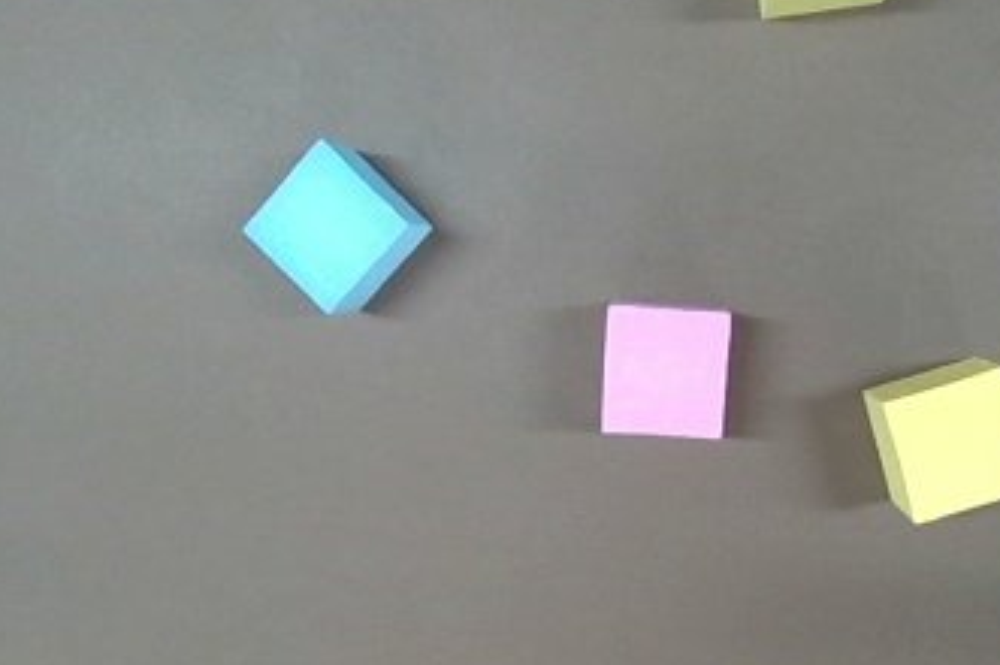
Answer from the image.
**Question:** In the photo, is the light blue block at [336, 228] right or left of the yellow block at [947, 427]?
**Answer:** left

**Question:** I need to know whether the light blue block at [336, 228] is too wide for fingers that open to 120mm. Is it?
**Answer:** No.

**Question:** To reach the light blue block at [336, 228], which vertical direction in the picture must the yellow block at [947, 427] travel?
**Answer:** up

